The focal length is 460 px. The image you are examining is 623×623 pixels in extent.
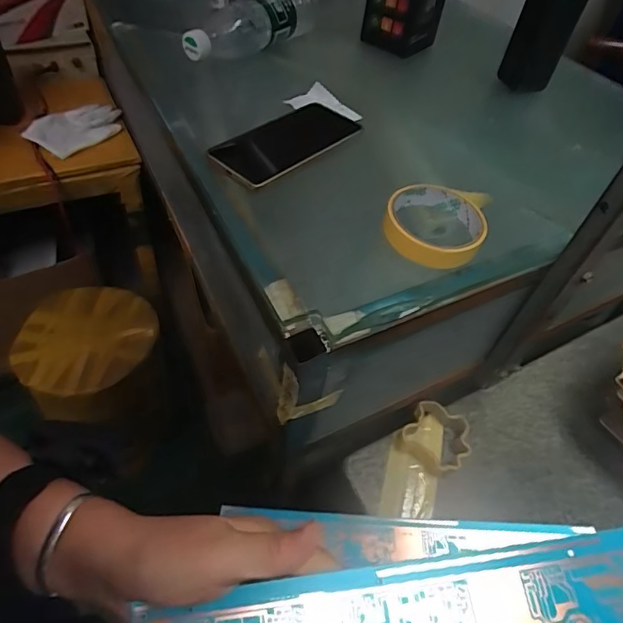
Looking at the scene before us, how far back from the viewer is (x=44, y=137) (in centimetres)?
68.7

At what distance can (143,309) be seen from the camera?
2.674 feet

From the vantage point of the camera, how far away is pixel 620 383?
1.685 ft

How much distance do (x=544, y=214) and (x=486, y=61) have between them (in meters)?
0.324

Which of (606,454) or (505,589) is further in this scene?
(606,454)

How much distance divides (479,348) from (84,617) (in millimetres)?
423

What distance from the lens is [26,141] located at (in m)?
0.692

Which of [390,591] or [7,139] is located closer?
[390,591]

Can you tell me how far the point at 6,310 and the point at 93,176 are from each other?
348mm

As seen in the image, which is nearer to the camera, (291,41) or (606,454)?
(606,454)

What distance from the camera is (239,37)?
1.814 ft

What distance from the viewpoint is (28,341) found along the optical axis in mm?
766

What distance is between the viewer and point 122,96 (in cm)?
88.7

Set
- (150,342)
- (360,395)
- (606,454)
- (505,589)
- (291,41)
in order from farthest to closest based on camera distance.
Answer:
(150,342)
(291,41)
(606,454)
(360,395)
(505,589)

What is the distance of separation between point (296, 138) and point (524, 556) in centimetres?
42.7

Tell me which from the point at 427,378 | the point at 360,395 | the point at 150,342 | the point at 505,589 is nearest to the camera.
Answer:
the point at 505,589

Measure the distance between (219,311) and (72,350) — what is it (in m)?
0.368

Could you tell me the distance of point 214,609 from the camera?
0.255 meters

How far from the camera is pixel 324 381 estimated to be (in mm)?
365

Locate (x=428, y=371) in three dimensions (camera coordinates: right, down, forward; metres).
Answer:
(0.120, 0.059, 0.480)

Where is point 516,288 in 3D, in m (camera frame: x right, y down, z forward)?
(0.186, -0.022, 0.418)

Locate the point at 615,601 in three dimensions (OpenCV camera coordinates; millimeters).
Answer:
(153, 144, 247)
